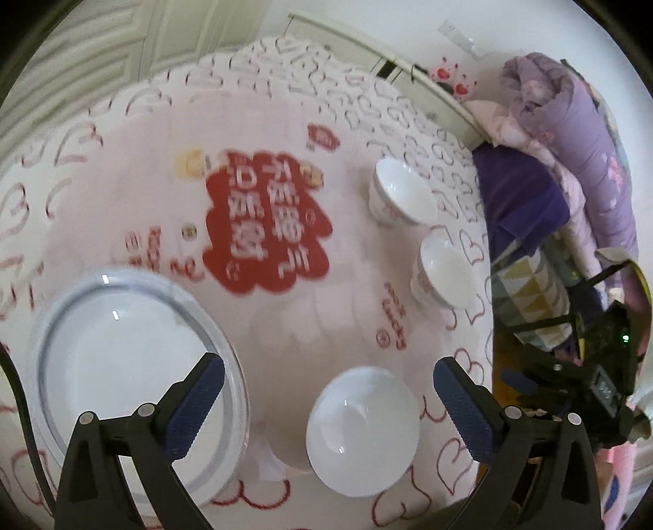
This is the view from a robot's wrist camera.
1. Say the depth of pixel 457,358. Roughly is fine.
about 341 mm
2. As seen in the photo, which lies farther from the camera: pixel 282,152 or pixel 372,136?
pixel 372,136
3. Which one is more in the foreground, pixel 246,96 or pixel 491,175?
pixel 246,96
4. What's the distance to pixel 336,358 from the camera position? Roughly is fine.
about 255 mm
5. What is the distance between the camera and pixel 351,168? Roughly is fine.
about 398 mm
6. How much distance lies between pixel 246,96 and pixel 491,175, point to point? Roughly is fine.
about 805 mm
